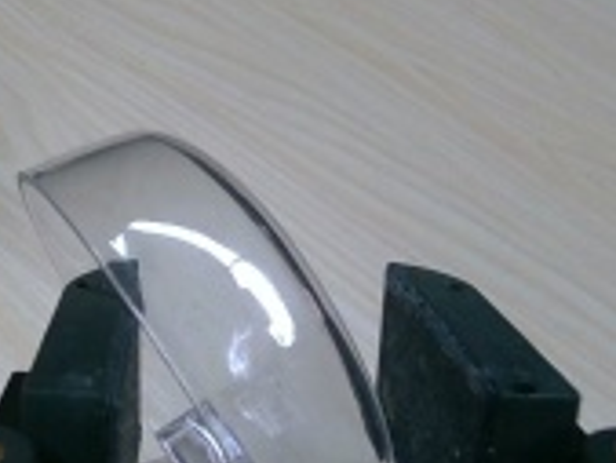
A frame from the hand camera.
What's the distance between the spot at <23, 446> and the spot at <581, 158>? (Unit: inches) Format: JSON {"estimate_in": 14.5}
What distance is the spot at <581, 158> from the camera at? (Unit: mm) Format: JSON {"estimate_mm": 397}
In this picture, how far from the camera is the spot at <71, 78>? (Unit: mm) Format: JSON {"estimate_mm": 376}
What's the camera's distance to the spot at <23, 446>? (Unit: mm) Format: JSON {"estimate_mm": 67}
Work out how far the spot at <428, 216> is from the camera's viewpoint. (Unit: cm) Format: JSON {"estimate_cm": 35.7}
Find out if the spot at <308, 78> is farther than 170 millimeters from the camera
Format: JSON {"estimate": true}
